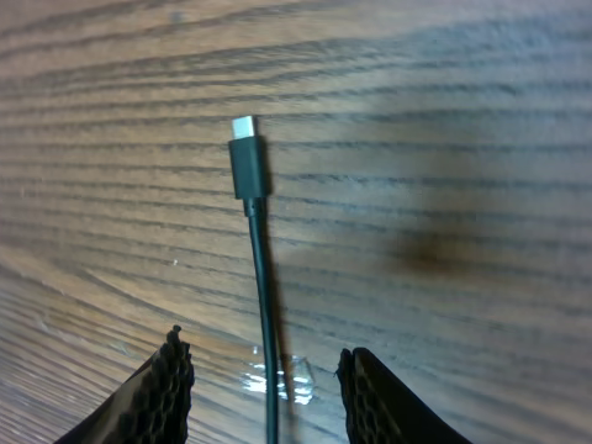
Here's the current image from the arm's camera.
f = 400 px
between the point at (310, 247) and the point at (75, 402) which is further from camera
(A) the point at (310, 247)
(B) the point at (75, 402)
(B) the point at (75, 402)
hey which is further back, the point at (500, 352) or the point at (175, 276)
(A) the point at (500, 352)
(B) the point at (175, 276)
(B) the point at (175, 276)
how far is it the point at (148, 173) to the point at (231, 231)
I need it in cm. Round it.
4 cm
